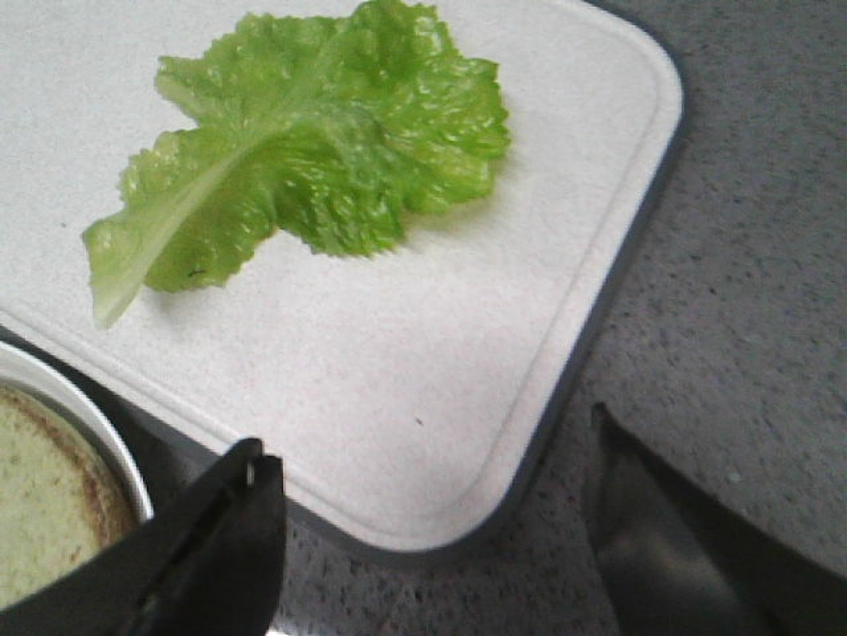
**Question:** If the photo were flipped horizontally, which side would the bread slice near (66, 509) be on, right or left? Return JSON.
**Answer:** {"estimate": "right"}

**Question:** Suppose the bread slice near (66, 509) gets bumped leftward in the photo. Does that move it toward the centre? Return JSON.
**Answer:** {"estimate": "no"}

